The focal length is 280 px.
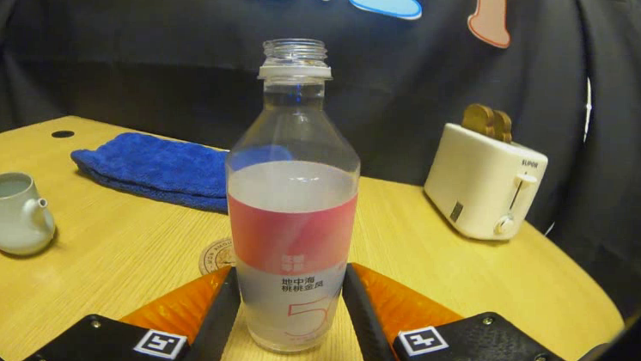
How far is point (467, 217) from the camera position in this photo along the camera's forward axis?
35.3 cm

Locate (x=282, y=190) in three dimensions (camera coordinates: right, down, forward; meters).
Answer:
(-0.013, 0.004, 0.090)

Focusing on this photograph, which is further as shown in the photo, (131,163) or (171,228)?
(131,163)

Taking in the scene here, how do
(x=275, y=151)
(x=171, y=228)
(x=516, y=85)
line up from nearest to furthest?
(x=275, y=151) → (x=171, y=228) → (x=516, y=85)

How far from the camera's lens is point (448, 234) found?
0.378m

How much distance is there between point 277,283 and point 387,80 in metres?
0.510

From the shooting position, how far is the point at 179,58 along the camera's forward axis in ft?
1.557

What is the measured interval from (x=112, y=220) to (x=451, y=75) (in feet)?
2.137

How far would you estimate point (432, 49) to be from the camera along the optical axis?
0.479 m

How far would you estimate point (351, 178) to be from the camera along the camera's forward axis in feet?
0.331

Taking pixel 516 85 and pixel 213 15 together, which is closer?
pixel 213 15

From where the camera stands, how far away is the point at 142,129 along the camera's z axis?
0.543 meters

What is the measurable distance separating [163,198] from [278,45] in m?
0.290

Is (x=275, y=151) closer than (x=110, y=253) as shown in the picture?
Yes

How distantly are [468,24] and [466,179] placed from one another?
40.6 centimetres

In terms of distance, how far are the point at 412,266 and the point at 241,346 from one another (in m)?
0.208

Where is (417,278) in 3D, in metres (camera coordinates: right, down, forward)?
(0.105, 0.120, 0.264)

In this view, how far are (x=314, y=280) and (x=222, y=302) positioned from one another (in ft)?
0.133

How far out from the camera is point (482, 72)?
1.625 feet

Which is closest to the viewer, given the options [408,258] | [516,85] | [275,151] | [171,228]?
[275,151]

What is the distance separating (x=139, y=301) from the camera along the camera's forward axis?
6.07 inches

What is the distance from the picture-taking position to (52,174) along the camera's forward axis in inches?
10.67

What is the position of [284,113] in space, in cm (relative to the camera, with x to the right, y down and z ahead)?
(-1.2, -2.7, 9.4)
